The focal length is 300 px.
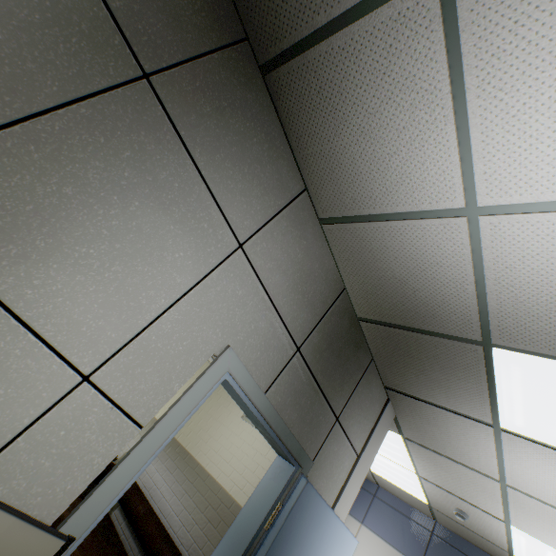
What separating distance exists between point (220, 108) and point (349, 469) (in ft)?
10.4

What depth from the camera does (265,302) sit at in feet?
6.49

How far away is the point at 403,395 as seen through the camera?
10.1 ft

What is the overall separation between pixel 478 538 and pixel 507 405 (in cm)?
356

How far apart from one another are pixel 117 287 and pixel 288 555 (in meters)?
2.24

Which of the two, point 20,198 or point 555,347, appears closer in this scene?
point 20,198

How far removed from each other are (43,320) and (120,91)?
998 mm

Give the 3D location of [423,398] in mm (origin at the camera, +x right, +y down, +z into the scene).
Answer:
(1380, 1148, 2899)

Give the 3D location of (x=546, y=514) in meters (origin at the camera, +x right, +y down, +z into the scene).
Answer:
(2.52, 2.22, 2.86)

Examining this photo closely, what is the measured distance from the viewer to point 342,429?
2752 millimetres

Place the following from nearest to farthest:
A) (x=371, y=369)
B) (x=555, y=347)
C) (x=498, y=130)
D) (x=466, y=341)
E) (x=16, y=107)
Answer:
(x=16, y=107)
(x=498, y=130)
(x=555, y=347)
(x=466, y=341)
(x=371, y=369)

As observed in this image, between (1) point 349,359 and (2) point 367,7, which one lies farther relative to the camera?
(1) point 349,359

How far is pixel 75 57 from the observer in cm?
119

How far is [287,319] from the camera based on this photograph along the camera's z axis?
213 cm

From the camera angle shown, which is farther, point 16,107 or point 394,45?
point 394,45

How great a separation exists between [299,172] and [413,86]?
2.87 ft

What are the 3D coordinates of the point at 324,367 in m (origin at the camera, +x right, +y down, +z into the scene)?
(0.38, 0.73, 2.48)

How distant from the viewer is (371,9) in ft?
4.24

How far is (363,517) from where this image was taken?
17.6ft

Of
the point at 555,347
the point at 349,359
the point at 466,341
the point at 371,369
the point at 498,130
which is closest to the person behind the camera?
the point at 498,130

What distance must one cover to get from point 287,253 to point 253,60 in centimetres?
115

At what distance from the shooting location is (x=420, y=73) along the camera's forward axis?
4.33ft

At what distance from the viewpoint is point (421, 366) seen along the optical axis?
260cm
